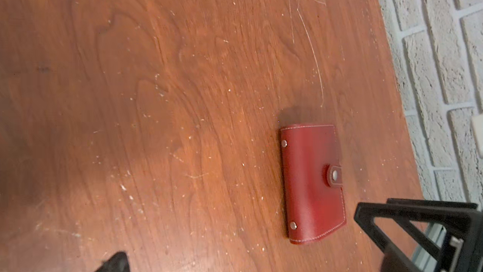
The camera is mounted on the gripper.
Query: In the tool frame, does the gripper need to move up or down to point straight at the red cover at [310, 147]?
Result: Shift down.
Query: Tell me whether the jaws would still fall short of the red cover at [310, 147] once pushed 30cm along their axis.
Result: no
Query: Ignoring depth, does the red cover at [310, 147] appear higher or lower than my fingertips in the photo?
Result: In the photo, the red cover at [310, 147] appears higher than the fingertips.
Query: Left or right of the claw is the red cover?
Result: It's right for the red cover.
